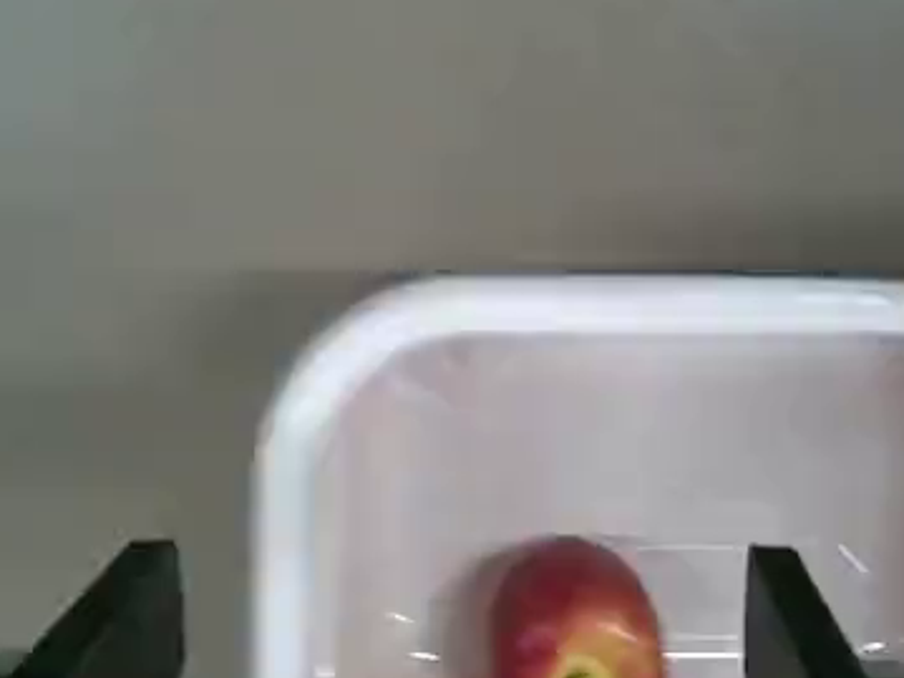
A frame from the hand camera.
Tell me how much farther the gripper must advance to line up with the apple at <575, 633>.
20.6 centimetres
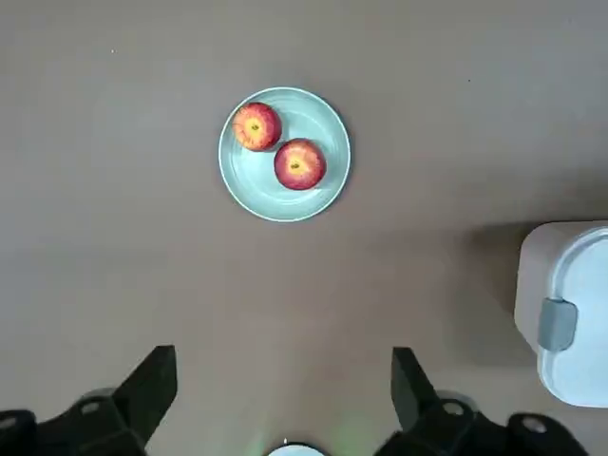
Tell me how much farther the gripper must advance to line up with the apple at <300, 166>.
37.4 centimetres
